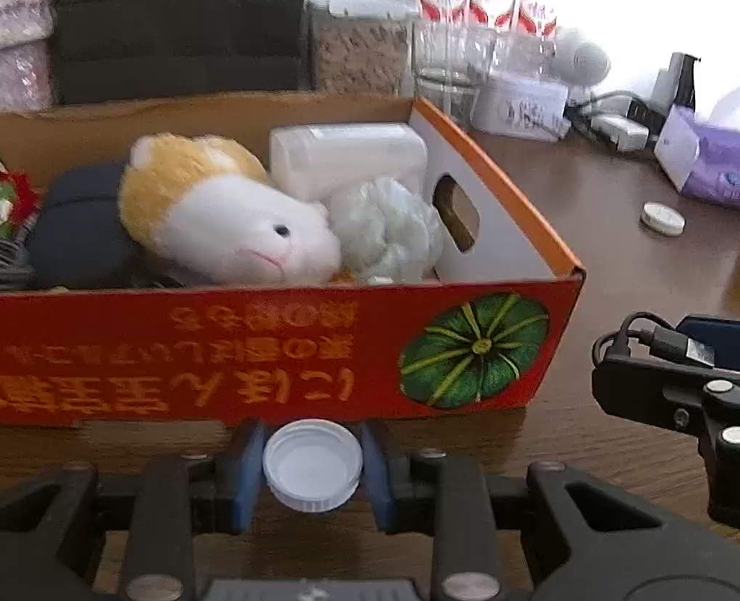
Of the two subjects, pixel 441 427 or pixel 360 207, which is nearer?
pixel 441 427

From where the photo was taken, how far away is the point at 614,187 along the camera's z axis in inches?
18.93

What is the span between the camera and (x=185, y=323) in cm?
16.6

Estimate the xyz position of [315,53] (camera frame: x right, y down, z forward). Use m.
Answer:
(-0.053, -0.256, 0.520)

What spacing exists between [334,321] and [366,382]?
3.5 centimetres

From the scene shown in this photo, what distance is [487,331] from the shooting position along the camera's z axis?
19.6 centimetres

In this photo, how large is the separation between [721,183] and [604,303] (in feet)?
1.046

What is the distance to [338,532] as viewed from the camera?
0.579 feet

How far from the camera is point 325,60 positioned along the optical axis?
521 mm

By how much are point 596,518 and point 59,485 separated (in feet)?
0.304

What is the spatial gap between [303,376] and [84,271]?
0.129 m

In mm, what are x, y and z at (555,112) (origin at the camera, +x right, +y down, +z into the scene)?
(212, -208, 556)

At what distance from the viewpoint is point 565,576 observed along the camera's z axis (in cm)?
6.0

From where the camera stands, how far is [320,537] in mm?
174

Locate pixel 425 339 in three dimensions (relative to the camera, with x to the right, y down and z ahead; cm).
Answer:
(2.0, 1.4, 19.2)

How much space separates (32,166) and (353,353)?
0.992 feet

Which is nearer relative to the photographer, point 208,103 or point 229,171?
point 229,171

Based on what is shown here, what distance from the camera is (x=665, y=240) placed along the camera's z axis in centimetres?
40.3

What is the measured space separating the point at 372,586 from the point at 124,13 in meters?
0.569

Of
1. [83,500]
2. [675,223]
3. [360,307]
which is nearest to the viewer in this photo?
[83,500]

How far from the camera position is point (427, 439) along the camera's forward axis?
0.216 metres

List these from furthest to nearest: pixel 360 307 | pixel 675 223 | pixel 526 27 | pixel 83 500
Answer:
1. pixel 526 27
2. pixel 675 223
3. pixel 360 307
4. pixel 83 500

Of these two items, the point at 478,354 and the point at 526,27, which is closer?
the point at 478,354
